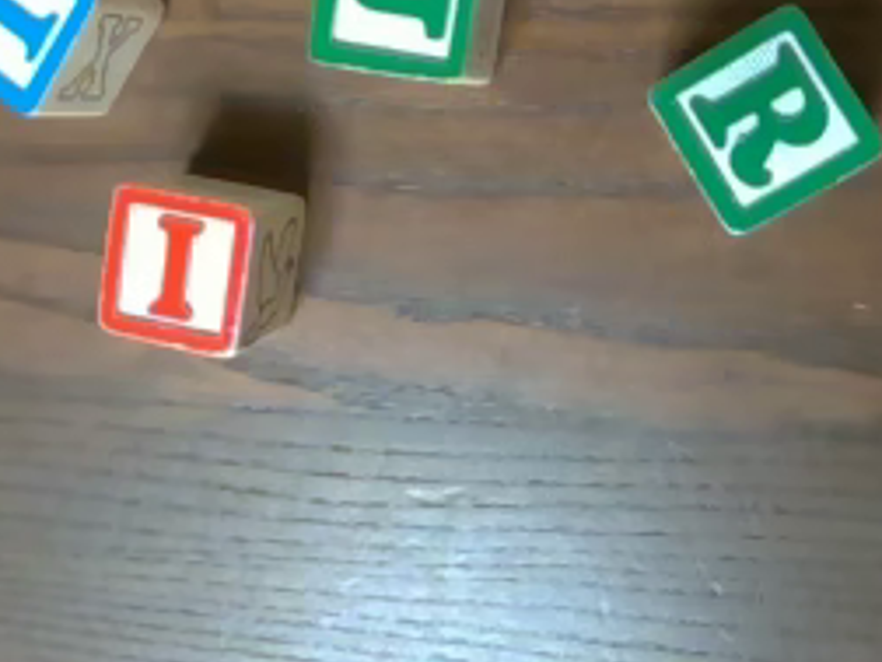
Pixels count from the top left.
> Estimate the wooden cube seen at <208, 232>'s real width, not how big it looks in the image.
4 cm
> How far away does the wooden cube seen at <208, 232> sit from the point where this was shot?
22 cm
